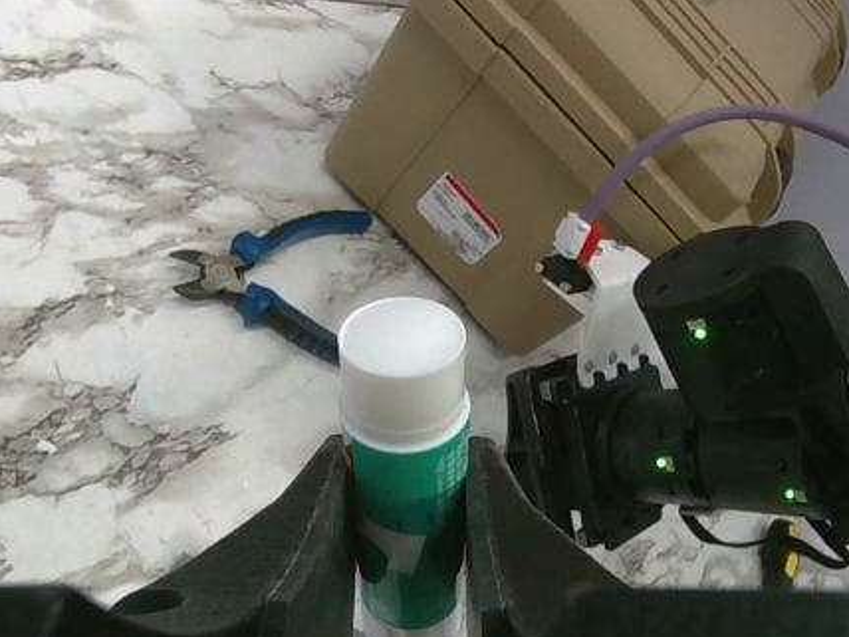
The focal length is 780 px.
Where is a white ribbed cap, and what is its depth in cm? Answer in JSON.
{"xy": [399, 346], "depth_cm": 10.6}
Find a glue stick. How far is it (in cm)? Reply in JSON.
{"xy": [405, 397], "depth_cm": 10.5}
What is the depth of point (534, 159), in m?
0.446
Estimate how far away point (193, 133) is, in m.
0.497
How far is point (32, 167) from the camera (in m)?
0.423
